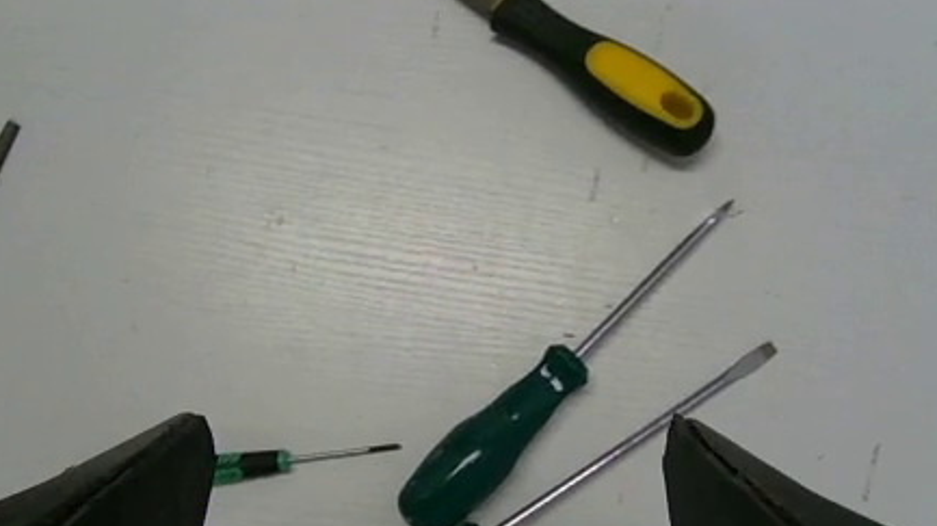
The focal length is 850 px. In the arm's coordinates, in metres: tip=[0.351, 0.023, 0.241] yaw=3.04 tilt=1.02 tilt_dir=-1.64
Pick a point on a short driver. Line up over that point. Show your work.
Short driver: at (297, 459)
Going straight down, the gripper lands at: (479, 445)
Gap right in the picture ≈ -0.081 m
Gap up in the picture ≈ -0.007 m
Picture right, in the arm's axes = (cos(yaw), sin(yaw)) = (cos(3.04), sin(3.04)) = (-0.995, 0.101)
Picture up, in the arm's axes = (-sin(yaw), cos(yaw)) = (-0.101, -0.995)
Move = gap right × picture right + gap up × picture up = -0.081 × (-0.995, 0.101) + (-0.007) × (-0.101, -0.995) = (0.081, -0.001) m
Goal = tip + move = (0.351, 0.023) + (0.081, -0.001) = (0.432, 0.022) m
Distance to move = √(0.081² + (-0.001)²) = 0.081 m
Lined up before moving (within 0.02 m)? 0.081 ≥ 0.02, so no
